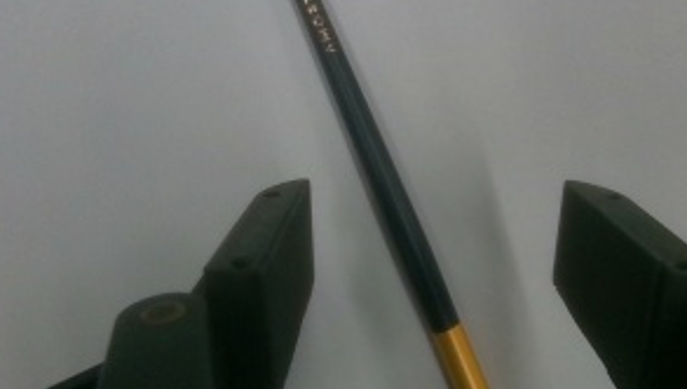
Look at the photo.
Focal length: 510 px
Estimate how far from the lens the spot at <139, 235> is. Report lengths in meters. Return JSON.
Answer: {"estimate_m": 0.127}
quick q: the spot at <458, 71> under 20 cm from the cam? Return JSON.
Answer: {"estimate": true}
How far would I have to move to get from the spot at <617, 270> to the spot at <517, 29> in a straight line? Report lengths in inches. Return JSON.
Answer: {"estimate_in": 3.0}
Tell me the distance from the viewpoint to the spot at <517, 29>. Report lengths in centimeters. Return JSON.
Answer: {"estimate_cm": 12.8}
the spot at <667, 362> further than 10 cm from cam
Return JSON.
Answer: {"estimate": false}
